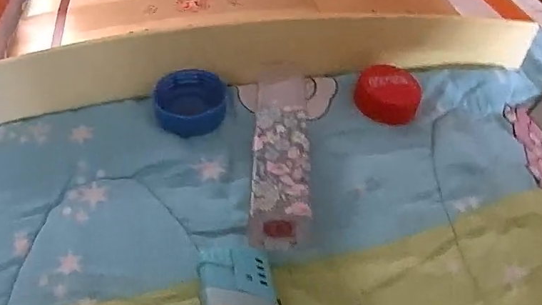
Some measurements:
The blue cap is approximately 3.0 cm in width.
The z-distance from the camera to the blue cap is 17.6 cm.
